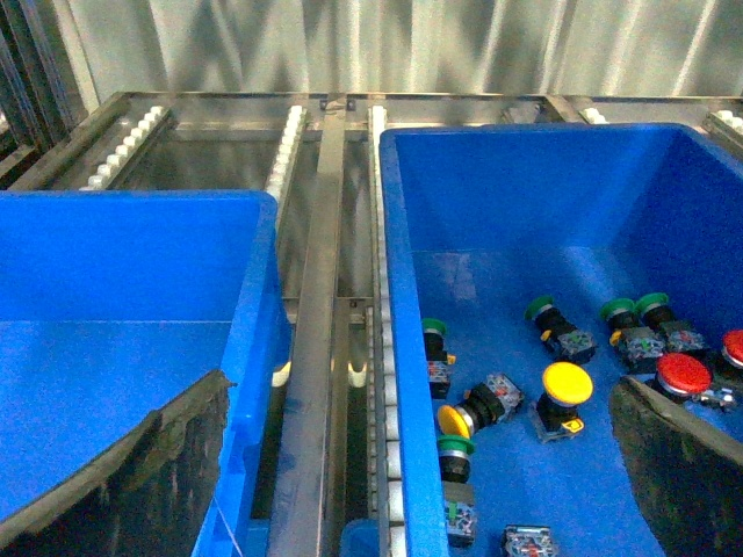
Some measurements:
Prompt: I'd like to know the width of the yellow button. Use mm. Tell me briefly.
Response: Close to 39mm.

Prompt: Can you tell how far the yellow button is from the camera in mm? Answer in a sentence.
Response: Its depth is about 380mm.

